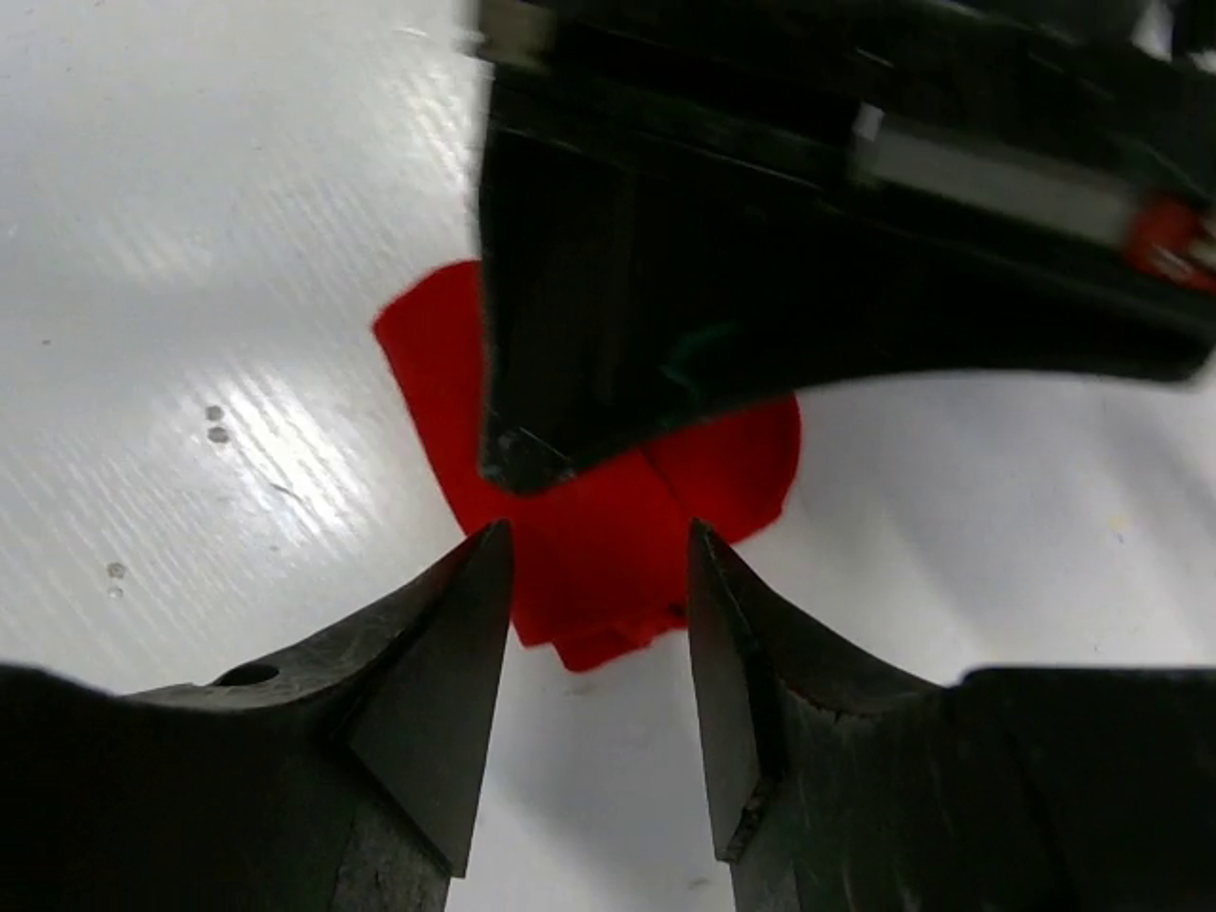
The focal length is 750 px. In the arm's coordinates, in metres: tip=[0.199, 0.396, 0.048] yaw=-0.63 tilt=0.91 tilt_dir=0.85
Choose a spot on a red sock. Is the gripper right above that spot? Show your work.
Red sock: at (601, 540)
Going straight down, the gripper lands at: (590, 536)
Offset right in the image ≈ 0.002 m
Offset up in the image ≈ -0.001 m
Image right, in the arm's axes = (cos(yaw), sin(yaw)) = (cos(-0.63), sin(-0.63)) = (0.808, -0.589)
Image up, in the arm's axes = (-sin(yaw), cos(yaw)) = (0.589, 0.808)
Move = offset right * image right + offset up * image up = 0.002 * (0.808, -0.589) + (-0.001) * (0.589, 0.808) = (0.001, -0.002) m
Goal = tip + move = (0.199, 0.396) + (0.001, -0.002) = (0.200, 0.394) m
Length of the move = sqrt(0.001^2 + (-0.002)^2) = 0.002 m
Lined up (within 0.02 m)? 0.002 < 0.02, so yes
